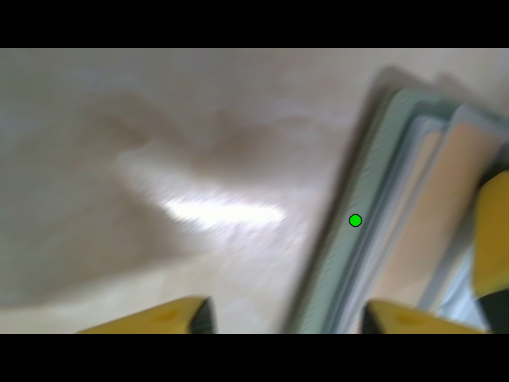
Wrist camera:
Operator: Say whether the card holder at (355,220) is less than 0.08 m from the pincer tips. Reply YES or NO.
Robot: YES
